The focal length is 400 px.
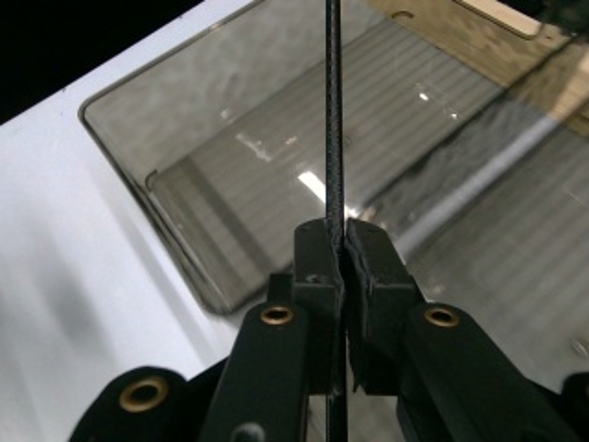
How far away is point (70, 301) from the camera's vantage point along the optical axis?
260mm

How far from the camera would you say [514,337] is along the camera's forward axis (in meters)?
0.21

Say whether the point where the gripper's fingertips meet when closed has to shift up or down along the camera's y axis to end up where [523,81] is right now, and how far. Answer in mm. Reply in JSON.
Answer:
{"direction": "up", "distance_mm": 74}

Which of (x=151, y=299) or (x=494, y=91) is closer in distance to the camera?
(x=151, y=299)

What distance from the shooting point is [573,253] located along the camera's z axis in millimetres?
221

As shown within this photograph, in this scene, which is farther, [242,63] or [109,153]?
[242,63]

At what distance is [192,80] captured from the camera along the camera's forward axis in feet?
0.85

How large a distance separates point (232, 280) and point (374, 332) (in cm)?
18.1

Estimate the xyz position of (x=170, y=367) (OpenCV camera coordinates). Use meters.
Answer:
(-0.071, 0.084, 0.230)

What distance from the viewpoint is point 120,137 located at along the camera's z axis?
0.25m

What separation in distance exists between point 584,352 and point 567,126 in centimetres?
14.3

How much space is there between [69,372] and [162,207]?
117 millimetres

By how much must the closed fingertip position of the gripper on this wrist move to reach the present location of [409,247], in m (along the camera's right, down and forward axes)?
(0.059, 0.009, 0.125)

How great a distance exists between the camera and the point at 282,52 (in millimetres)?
291

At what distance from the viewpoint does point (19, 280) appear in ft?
0.90

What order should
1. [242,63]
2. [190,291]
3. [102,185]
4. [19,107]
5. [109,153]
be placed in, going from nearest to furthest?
[109,153] < [190,291] < [242,63] < [102,185] < [19,107]

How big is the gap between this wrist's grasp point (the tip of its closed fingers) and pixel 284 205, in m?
0.15

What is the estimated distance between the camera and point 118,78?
0.35 metres

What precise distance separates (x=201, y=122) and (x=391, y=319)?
0.812 ft

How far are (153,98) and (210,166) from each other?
61 mm

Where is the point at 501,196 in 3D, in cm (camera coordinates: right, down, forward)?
(12.6, -1.5, 24.3)

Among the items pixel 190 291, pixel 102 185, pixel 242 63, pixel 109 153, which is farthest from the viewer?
pixel 102 185

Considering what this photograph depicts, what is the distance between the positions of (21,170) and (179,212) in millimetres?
151

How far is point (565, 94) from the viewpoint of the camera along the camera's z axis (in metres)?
0.26

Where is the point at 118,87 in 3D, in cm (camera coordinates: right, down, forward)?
(-10.2, -7.7, 23.1)

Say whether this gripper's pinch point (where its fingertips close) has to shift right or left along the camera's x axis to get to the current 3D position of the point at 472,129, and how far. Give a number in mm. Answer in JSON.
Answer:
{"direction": "right", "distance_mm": 76}

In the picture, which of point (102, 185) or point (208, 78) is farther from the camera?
point (102, 185)
